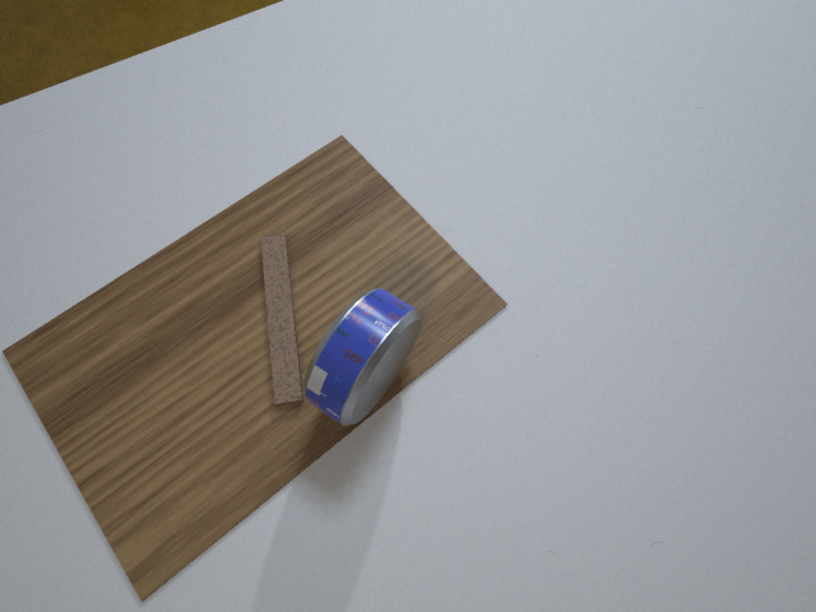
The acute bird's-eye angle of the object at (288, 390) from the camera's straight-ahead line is 10°.
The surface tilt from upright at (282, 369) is 90°.
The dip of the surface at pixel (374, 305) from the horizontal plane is 30°.
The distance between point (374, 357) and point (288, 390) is 100 millimeters.
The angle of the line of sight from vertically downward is 23°.
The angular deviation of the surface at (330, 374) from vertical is 52°.
